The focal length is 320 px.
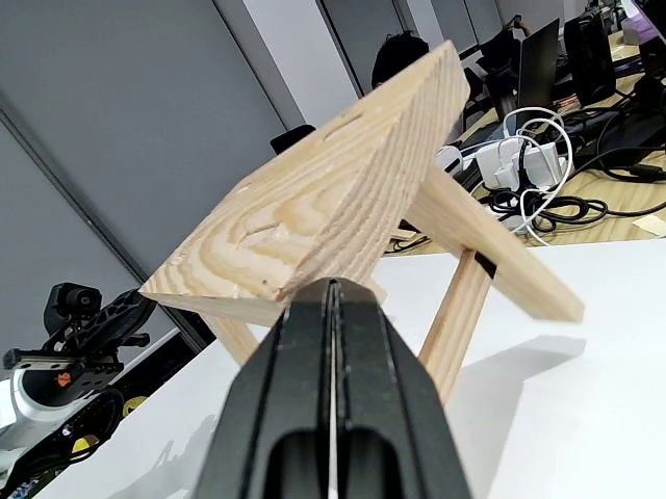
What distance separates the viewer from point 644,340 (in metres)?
0.25

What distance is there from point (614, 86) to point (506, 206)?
2.131 ft

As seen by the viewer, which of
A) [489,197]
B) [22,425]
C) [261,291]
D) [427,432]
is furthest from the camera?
[489,197]

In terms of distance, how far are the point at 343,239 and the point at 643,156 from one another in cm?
59.3

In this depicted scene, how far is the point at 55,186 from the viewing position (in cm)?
126.5

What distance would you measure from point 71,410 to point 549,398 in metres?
0.42

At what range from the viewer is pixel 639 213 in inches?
14.97

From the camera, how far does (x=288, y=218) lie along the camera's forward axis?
0.457 feet

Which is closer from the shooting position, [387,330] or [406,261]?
[387,330]

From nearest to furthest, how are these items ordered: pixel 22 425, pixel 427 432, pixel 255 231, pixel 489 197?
pixel 427 432 → pixel 255 231 → pixel 22 425 → pixel 489 197

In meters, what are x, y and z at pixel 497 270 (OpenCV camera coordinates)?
(0.108, 0.002, 0.206)

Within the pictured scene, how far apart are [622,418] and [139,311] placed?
0.38m

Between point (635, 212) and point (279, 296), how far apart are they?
19.05 inches

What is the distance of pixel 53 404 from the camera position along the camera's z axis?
0.923ft

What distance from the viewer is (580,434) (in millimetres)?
225

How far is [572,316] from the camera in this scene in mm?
231

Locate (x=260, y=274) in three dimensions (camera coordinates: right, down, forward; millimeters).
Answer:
(-27, 3, 120)

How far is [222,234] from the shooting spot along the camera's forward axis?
199mm

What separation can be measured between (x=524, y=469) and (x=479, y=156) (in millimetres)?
526

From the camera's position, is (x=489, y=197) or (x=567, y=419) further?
(x=489, y=197)

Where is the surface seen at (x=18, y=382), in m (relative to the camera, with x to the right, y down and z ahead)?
(-0.275, 0.100, 0.272)

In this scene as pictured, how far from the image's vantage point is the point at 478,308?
0.19 meters

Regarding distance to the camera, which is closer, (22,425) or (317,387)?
(317,387)
